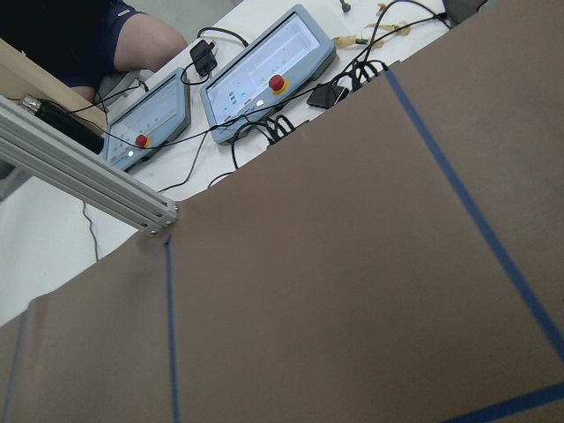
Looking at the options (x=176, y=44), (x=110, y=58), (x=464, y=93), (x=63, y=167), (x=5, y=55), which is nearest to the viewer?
(x=464, y=93)

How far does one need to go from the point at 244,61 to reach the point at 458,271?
0.691 metres

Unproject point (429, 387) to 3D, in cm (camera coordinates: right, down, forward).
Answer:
(12.2, 14.8, 34.0)

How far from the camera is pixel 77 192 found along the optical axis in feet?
1.798

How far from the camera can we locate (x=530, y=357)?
31.0 cm

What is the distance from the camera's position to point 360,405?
364mm

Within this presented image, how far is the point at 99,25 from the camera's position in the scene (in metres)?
1.391

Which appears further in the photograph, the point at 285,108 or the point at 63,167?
the point at 285,108

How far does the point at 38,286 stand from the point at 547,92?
44.85 inches

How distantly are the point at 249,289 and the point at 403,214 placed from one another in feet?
0.665

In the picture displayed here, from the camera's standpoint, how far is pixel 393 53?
26.95 inches

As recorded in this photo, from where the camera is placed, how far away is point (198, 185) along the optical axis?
83.5cm

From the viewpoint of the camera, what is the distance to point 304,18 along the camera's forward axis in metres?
0.824

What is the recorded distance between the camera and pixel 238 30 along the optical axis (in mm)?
1027

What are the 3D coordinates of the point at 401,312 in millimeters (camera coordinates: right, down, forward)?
(111, 96, 381)

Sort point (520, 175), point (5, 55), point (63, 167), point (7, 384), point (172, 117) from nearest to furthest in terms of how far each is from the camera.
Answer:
point (520, 175), point (63, 167), point (7, 384), point (172, 117), point (5, 55)

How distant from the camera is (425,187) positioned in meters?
0.425

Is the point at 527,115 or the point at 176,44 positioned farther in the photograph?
the point at 176,44

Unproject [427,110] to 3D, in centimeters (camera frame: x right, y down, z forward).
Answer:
(16.6, -11.4, 46.7)

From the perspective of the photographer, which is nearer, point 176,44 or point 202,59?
point 202,59

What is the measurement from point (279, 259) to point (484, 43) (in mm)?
343

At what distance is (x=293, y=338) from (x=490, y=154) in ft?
0.897

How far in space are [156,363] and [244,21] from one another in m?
0.844
